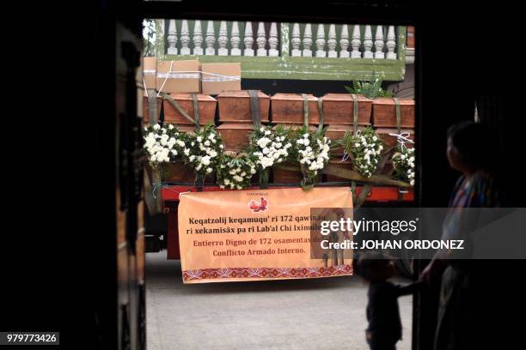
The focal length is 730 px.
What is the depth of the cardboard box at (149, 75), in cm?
910.9
